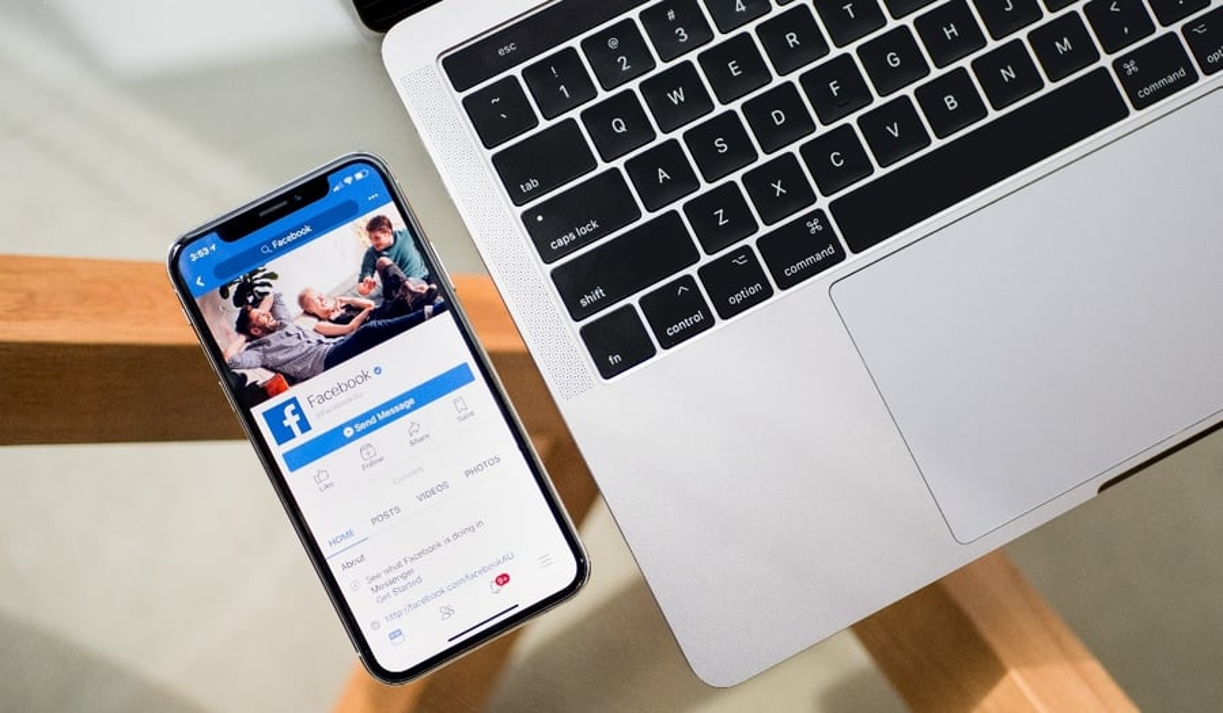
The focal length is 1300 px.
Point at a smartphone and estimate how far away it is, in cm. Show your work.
Location: (378, 418)
Endpoints: (268, 194), (488, 638)
Span in pixels = sqrt((488 - 268)^2 + (638 - 194)^2) = 496 px
True span: about 15.0 cm
Distance = focal length * true span / span in pixels = 1300 * 15.0 / 496 = 39.3 cm
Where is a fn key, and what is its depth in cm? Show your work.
Location: (617, 341)
Endpoints: (594, 360), (640, 322)
Span in pixels = sqrt((640 - 594)^2 + (360 - 322)^2) = 60 px
True span: about 1.7 cm
Distance = focal length * true span / span in pixels = 1300 * 1.7 / 60 = 36.8 cm
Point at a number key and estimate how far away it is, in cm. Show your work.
Location: (617, 55)
Endpoints: (587, 59), (648, 49)
Span in pixels = sqrt((648 - 587)^2 + (59 - 49)^2) = 62 px
True span: about 1.8 cm
Distance = focal length * true span / span in pixels = 1300 * 1.8 / 62 = 37.7 cm
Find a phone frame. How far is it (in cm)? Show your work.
Location: (265, 454)
Endpoints: (261, 197), (489, 637)
Span in pixels = sqrt((489 - 261)^2 + (637 - 197)^2) = 496 px
True span: about 15.0 cm
Distance = focal length * true span / span in pixels = 1300 * 15.0 / 496 = 39.3 cm
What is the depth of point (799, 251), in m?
0.38
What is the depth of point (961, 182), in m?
0.38
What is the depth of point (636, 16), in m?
0.38
